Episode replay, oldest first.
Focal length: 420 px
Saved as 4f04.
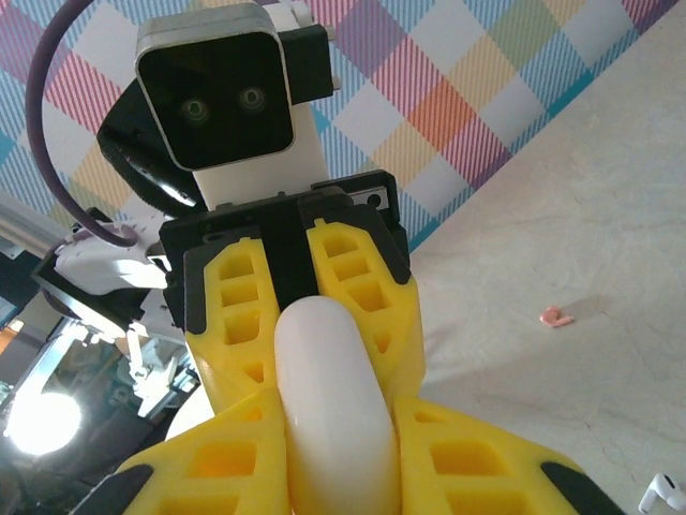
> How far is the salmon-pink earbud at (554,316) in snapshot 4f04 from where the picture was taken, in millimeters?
443 millimetres.
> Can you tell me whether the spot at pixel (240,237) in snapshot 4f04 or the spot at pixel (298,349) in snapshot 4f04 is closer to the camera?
The spot at pixel (298,349) in snapshot 4f04.
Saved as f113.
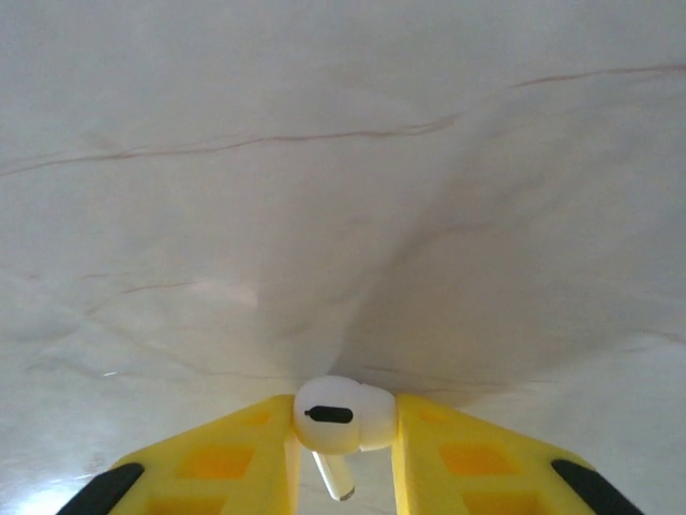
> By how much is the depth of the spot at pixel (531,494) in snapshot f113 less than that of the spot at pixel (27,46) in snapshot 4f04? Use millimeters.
516 millimetres.
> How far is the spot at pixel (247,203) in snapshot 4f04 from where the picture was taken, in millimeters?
162 millimetres.
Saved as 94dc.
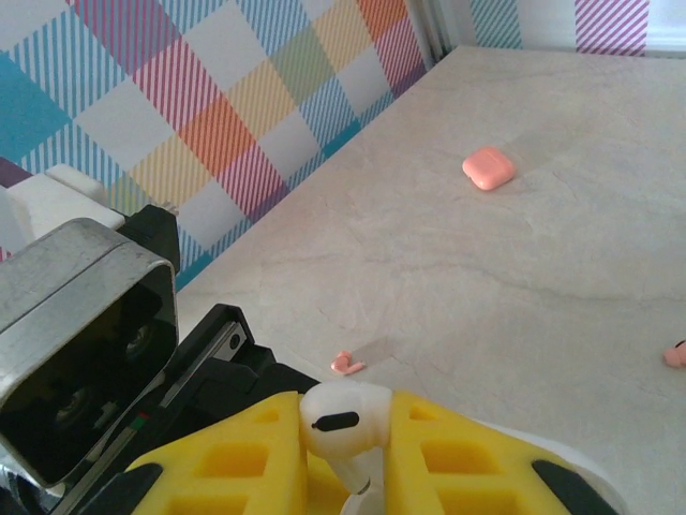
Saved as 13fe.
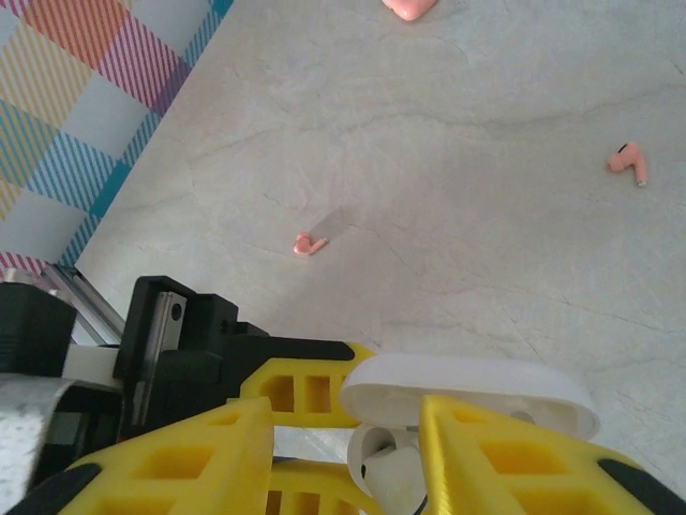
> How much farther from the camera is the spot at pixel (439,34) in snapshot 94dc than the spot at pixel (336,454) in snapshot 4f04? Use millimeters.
672 millimetres.
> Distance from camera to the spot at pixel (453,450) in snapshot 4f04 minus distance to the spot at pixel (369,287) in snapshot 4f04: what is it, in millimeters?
-51 millimetres.
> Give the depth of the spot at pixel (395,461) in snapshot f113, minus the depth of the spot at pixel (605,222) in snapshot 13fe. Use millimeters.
-218 millimetres.
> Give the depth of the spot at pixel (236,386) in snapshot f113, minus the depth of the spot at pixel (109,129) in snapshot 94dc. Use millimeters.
-441 millimetres.
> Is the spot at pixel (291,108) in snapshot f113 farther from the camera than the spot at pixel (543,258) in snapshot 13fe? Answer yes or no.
No.
